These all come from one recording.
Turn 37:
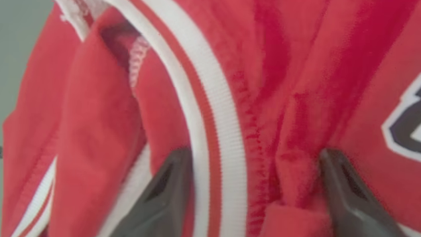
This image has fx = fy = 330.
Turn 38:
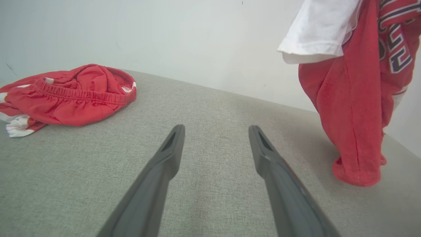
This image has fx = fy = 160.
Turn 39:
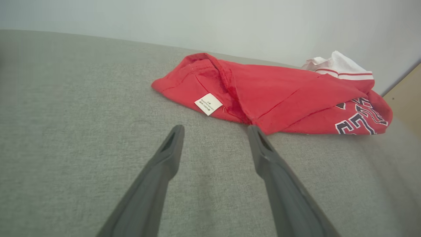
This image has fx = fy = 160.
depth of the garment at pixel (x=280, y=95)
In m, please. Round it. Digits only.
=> 0.23
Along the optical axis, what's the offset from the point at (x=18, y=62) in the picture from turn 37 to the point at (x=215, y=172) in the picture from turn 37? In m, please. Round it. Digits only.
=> -0.50
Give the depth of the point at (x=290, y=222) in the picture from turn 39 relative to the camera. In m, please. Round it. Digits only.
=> 0.05
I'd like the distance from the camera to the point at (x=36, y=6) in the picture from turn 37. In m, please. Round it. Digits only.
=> 0.63
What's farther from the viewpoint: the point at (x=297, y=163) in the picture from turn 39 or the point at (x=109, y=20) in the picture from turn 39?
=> point at (x=109, y=20) in the picture from turn 39
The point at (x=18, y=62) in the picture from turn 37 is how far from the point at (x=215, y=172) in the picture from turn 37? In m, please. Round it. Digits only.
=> 0.61
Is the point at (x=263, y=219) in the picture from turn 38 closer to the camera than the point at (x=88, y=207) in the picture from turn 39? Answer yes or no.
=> no
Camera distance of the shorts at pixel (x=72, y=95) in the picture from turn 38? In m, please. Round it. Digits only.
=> 0.24
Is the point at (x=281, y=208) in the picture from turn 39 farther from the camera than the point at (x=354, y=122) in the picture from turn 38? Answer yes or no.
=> no
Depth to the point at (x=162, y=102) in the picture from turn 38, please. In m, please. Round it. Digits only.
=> 0.33
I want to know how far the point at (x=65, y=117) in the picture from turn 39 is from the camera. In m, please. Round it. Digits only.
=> 0.16
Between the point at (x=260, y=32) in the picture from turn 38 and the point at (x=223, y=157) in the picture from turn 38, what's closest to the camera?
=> point at (x=223, y=157) in the picture from turn 38
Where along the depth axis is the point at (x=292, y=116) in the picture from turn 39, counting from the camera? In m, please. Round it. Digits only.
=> 0.22
